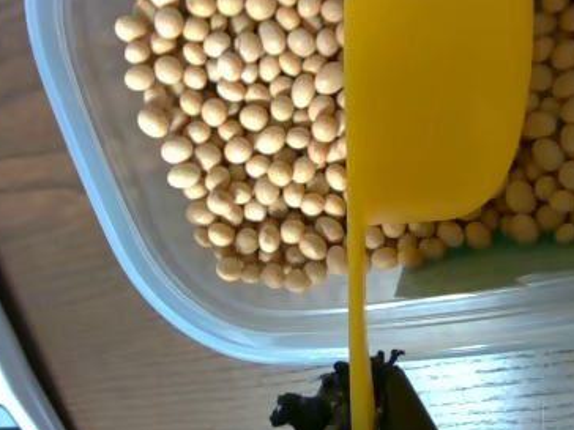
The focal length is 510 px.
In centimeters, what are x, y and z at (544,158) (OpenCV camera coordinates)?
(5.7, -1.3, 10.7)

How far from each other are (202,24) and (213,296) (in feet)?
0.218

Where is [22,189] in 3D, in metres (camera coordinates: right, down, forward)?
(-0.115, -0.011, 0.240)

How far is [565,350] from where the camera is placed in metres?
0.166

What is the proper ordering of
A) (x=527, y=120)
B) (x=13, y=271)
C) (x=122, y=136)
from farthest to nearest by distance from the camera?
1. (x=13, y=271)
2. (x=122, y=136)
3. (x=527, y=120)

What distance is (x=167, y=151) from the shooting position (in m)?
0.133

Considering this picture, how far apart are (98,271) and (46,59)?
13.7cm

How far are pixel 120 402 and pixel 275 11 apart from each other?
0.213 m

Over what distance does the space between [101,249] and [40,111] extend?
0.062 metres

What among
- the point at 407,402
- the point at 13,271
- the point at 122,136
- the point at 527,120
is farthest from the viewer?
the point at 13,271

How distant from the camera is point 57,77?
0.120 metres

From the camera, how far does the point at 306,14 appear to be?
4.61 inches

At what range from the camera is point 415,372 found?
0.192m

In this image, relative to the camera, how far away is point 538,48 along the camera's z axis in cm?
10.3

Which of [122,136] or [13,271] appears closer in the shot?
[122,136]

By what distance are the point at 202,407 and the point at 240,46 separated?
0.574 feet

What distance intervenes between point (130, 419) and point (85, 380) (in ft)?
0.097

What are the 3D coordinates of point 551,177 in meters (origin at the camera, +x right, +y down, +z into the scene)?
(0.059, -0.008, 0.107)

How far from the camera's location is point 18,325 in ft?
0.886

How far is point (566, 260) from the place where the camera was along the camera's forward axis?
0.102 metres

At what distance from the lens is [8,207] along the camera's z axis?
0.246 metres

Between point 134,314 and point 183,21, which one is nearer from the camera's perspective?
point 183,21

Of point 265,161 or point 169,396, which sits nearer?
point 265,161
